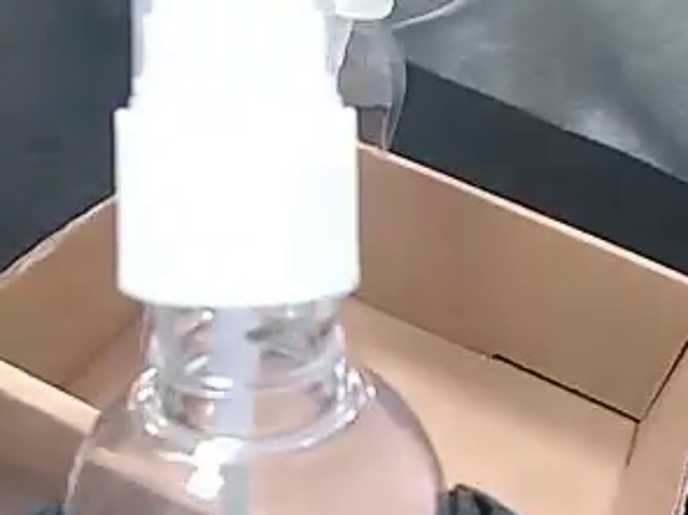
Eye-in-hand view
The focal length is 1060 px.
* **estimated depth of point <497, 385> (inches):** 13.0
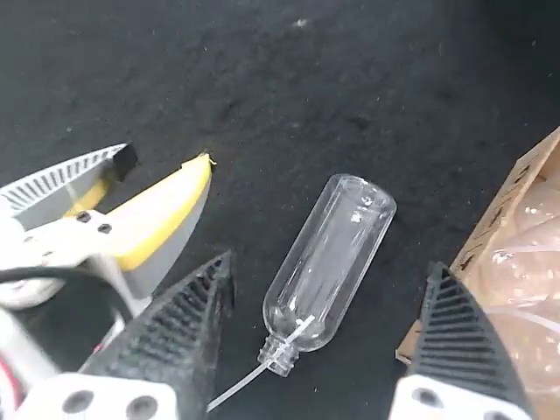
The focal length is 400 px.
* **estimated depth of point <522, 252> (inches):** 9.3
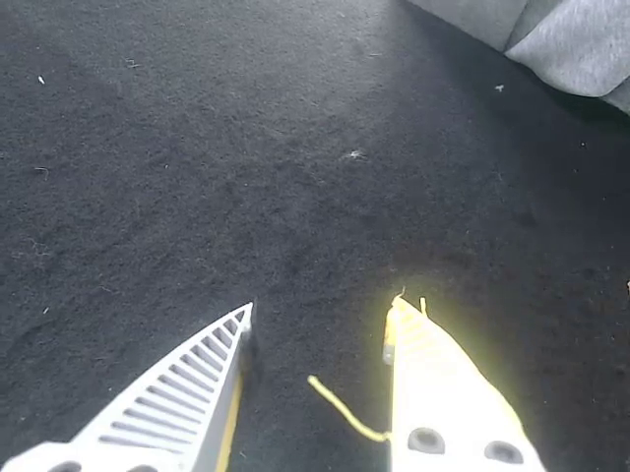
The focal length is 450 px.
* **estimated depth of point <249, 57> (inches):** 12.8
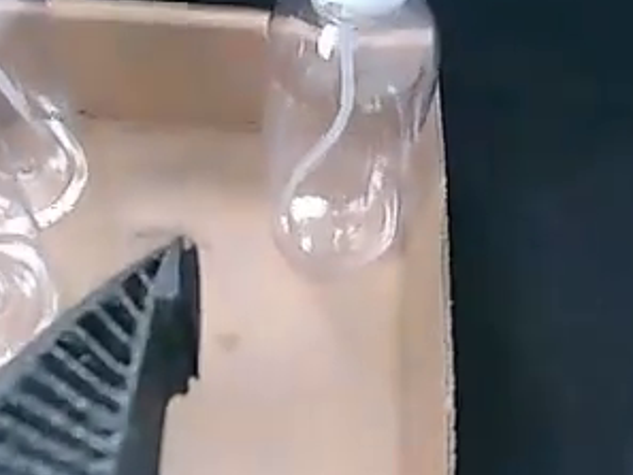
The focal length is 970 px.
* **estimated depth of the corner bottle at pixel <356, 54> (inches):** 8.6
